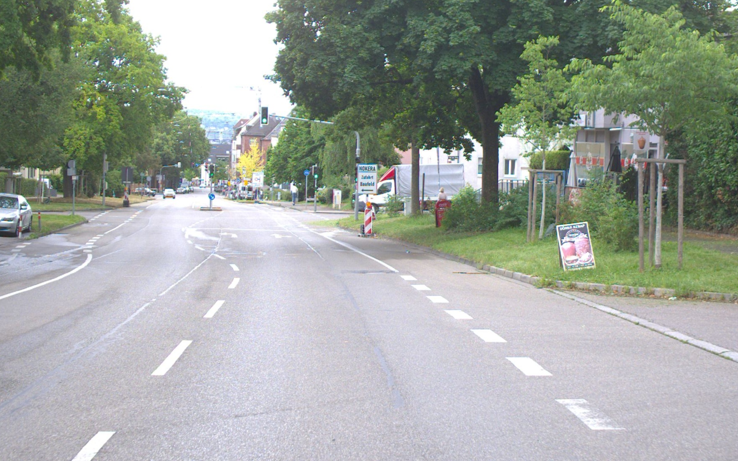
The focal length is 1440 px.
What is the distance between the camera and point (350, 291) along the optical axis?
2382 centimetres

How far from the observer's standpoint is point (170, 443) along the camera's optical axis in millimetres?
9280

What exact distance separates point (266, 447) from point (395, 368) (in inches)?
172

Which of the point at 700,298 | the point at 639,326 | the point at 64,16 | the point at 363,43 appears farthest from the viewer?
the point at 363,43

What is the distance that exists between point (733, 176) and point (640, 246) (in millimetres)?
8419

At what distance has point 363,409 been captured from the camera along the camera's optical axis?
10.8 meters

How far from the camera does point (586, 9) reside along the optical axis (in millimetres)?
42890

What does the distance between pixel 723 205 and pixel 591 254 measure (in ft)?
47.9

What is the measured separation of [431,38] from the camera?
137ft

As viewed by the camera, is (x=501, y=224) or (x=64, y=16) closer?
(x=64, y=16)

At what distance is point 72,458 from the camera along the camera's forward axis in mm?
8691

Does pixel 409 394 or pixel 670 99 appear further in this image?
pixel 670 99

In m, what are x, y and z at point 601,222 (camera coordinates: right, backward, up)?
(4.99, -30.97, 0.17)

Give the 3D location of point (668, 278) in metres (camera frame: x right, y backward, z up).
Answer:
(4.78, -23.06, -0.76)

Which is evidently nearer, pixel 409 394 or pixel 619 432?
pixel 619 432

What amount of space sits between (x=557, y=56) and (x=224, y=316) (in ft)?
85.0

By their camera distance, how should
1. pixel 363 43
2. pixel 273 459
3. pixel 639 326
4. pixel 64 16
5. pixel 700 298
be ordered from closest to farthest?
1. pixel 273 459
2. pixel 639 326
3. pixel 700 298
4. pixel 64 16
5. pixel 363 43

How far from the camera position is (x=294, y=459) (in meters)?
8.66

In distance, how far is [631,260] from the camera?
2659 centimetres

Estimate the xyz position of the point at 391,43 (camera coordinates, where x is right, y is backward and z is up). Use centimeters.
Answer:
(65, -4219, 545)

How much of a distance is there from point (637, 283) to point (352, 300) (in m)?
4.65

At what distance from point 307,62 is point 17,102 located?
16488 millimetres

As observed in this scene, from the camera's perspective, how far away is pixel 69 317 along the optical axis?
1828 centimetres
